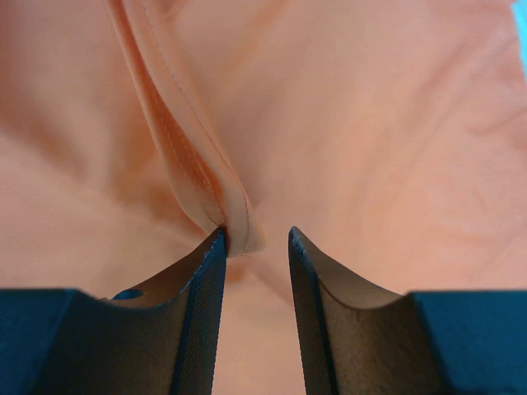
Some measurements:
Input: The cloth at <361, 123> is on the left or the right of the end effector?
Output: right
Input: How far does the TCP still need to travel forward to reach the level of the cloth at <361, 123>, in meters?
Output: 0.083
